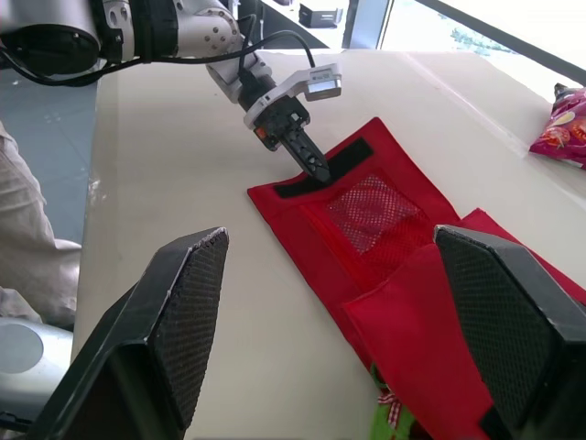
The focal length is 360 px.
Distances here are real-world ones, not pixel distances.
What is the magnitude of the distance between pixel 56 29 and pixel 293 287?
0.273 metres

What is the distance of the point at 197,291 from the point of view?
75 mm

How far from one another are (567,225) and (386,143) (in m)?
0.236

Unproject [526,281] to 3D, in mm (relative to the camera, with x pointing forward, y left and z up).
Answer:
(66, -44, -12)

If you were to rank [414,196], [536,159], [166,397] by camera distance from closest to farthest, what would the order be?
[166,397]
[414,196]
[536,159]

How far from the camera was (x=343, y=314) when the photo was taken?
0.960 feet

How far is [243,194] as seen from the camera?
1.293 feet

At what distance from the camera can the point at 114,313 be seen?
0.205ft

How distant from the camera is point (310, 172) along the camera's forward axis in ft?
1.312

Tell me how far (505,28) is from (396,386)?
39.53 inches

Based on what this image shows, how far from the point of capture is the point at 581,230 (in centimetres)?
40.6

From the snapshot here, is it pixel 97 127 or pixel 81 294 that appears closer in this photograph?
pixel 81 294

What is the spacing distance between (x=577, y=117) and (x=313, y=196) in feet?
1.385

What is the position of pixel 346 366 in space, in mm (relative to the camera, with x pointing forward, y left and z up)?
(268, -42, -112)

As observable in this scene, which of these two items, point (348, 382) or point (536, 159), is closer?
point (348, 382)

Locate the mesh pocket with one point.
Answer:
(370, 205)

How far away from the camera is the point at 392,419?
226 mm

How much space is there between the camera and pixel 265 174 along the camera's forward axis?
417 mm
